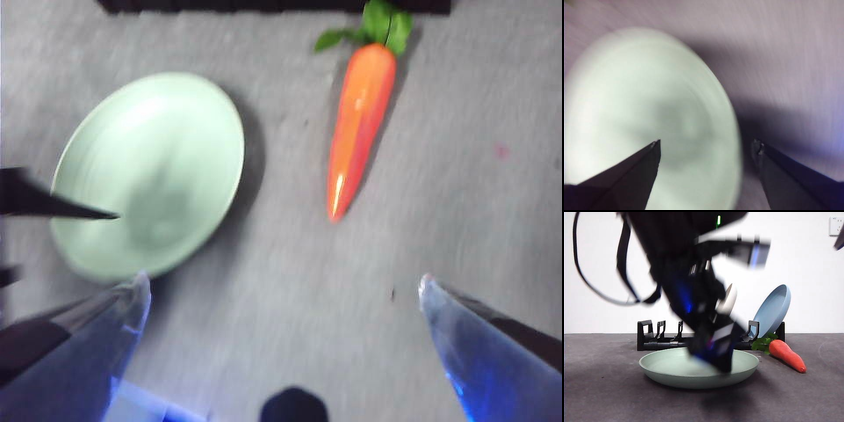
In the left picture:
Would the plate located at 149,166 go between two walls 300 mm apart? Reply YES or NO. -> YES
